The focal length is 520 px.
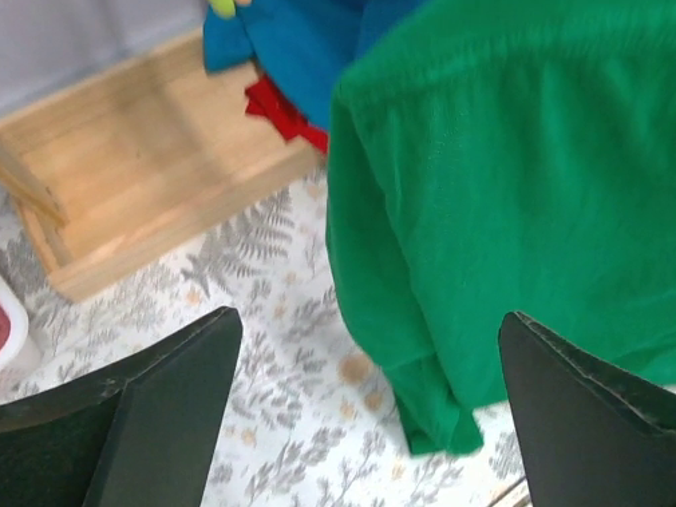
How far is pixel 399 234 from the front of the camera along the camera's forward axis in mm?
202

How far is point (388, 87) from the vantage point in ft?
0.534

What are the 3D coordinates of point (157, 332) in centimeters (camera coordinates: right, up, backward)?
(-19.1, -8.4, -56.7)

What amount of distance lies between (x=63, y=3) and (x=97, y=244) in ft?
1.023

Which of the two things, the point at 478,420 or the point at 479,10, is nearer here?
the point at 479,10

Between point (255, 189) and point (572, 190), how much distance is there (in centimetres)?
44.6

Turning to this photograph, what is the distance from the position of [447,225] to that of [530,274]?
0.267 ft

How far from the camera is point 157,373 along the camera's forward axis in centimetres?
9.9

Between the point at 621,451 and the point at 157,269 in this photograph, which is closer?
the point at 621,451

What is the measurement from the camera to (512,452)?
49.4 centimetres

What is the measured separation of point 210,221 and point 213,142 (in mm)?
116

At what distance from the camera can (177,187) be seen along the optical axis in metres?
0.636

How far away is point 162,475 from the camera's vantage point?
0.102m

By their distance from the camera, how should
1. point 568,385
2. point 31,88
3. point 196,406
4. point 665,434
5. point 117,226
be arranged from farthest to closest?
point 31,88 > point 117,226 > point 196,406 > point 568,385 > point 665,434

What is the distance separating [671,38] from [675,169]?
0.062 metres

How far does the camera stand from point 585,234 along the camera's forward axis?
0.235 metres

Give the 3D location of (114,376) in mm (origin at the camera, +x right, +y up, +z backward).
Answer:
(-41, -23, -98)

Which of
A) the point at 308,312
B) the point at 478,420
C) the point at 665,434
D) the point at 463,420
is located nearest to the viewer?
the point at 665,434

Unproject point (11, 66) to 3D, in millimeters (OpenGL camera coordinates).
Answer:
(-417, 240, -694)

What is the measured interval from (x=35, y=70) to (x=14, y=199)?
24.1cm

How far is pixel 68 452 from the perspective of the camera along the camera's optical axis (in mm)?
72

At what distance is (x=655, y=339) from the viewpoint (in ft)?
1.092
